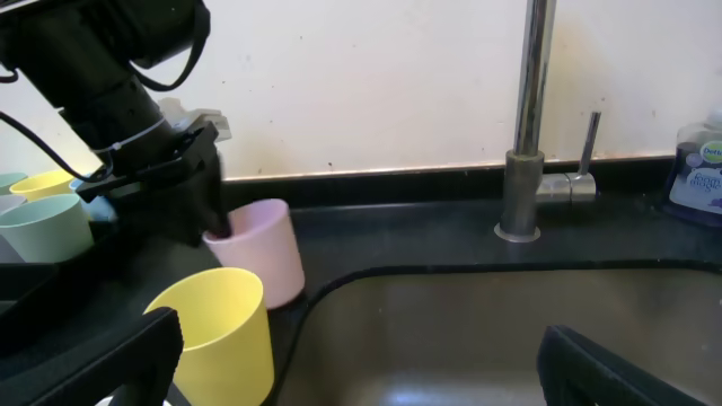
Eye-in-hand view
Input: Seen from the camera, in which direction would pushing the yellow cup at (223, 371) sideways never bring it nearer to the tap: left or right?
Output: left
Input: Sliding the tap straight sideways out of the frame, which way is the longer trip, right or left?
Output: left
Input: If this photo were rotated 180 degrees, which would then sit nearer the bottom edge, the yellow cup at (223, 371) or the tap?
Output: the tap
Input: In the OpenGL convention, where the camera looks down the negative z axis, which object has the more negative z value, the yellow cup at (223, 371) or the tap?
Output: the tap
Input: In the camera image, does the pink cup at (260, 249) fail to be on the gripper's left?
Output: no
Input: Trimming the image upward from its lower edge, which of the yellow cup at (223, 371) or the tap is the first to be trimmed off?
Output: the yellow cup
